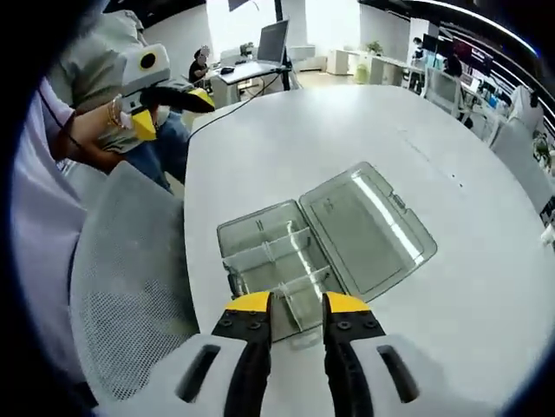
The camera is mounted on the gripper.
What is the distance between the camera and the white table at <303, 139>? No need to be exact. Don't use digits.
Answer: Forty-two centimetres
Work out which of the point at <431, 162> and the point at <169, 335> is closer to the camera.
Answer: The point at <169, 335>
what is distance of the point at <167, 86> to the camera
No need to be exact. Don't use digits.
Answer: Sixteen centimetres
